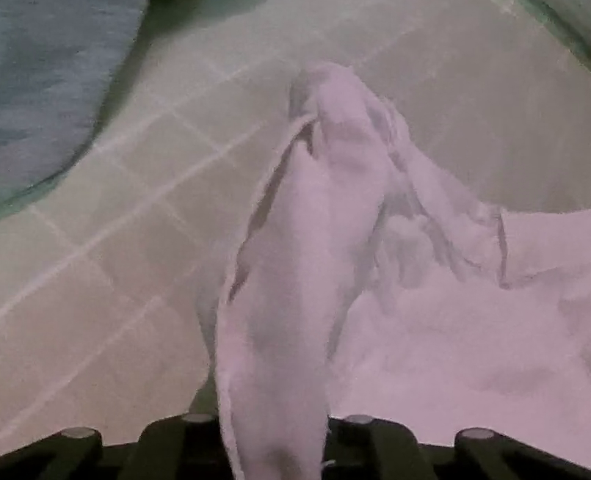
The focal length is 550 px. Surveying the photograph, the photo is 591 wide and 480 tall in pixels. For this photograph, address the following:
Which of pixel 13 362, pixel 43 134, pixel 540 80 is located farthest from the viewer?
pixel 540 80

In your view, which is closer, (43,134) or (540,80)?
(43,134)

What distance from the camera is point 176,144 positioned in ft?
0.88

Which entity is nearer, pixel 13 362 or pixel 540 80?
pixel 13 362

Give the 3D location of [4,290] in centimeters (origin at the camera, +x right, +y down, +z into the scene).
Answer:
(-11.6, 1.9, 19.8)

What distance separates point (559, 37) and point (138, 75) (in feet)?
1.39

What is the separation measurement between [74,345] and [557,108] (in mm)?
410

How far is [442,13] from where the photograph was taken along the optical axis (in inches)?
17.05

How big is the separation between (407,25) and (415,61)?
1.78 inches

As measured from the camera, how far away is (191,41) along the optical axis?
313mm

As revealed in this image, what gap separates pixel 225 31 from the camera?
0.33 meters

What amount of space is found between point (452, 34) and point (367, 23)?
0.08 metres

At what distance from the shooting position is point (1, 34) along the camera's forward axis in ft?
0.65

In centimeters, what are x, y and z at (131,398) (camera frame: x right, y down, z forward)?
(-6.1, 5.9, 19.4)

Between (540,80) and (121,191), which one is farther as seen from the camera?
(540,80)

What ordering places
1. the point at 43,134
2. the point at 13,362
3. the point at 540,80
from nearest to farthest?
1. the point at 13,362
2. the point at 43,134
3. the point at 540,80

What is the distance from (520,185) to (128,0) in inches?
10.43

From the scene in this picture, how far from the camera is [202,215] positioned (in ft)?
0.82

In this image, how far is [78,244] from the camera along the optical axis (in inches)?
8.70

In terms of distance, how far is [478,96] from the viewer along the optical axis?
0.39 metres

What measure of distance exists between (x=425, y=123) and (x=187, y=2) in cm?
17.4

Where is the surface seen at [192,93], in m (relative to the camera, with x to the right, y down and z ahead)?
(-0.056, -0.080, 0.290)

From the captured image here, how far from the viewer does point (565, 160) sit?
384 mm
